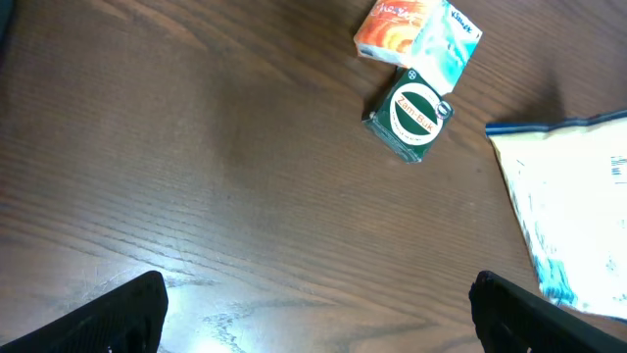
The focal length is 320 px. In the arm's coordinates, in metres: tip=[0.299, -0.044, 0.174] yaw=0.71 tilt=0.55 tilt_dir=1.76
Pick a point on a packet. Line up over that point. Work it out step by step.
Packet: pixel (562, 161)
Where the gripper would land: (251, 220)
Gap right in the picture ~ 0.305 m
Gap up in the picture ~ 0.056 m
Picture right, in the arm's axes = (cos(yaw), sin(yaw)) = (cos(0.71), sin(0.71)) = (0.758, 0.652)
Picture up, in the arm's axes = (-sin(yaw), cos(yaw)) = (-0.652, 0.758)
Move = gap right * picture right + gap up * picture up = 0.305 * (0.758, 0.652) + 0.056 * (-0.652, 0.758) = (0.195, 0.241) m
Goal = tip + move = (0.299, -0.044) + (0.195, 0.241) = (0.494, 0.197) m
Length of the move = sqrt(0.195**2 + 0.241**2) = 0.310 m
Lined up to begin with (within 0.02 m)? 0.310 >= 0.02, so no
